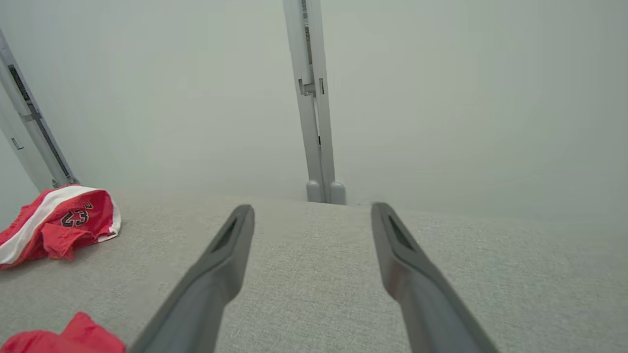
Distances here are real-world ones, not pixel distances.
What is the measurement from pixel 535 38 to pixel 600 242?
0.385m

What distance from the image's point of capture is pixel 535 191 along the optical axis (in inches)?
25.29

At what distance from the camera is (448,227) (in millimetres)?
375

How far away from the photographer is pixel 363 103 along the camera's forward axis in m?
0.678

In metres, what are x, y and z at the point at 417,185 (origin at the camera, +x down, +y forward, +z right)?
(0.022, 0.723, 0.251)

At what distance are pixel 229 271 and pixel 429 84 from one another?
2.080 feet

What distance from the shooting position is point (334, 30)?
2.067 ft

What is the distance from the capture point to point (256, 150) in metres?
0.825

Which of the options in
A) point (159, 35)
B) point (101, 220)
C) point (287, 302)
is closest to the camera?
point (287, 302)

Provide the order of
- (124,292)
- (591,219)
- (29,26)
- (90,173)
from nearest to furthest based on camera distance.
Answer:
1. (124,292)
2. (591,219)
3. (29,26)
4. (90,173)

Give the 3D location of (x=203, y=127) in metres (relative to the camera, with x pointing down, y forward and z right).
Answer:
(-0.141, 0.845, -0.319)

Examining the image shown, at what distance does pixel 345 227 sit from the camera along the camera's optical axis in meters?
0.391

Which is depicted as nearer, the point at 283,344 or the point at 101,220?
the point at 283,344

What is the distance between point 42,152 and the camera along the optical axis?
1059 millimetres

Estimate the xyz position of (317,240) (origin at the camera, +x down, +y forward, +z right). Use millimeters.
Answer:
(80, 367, 5)

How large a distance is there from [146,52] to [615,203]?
1.162 metres

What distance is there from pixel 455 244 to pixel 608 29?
1.599 feet

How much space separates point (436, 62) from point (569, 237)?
39.5cm

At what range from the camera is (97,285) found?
0.330 m

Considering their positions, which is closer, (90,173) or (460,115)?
(460,115)

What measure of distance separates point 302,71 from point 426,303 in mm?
684

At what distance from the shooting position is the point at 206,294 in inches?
2.81

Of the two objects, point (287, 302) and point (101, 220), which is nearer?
point (287, 302)
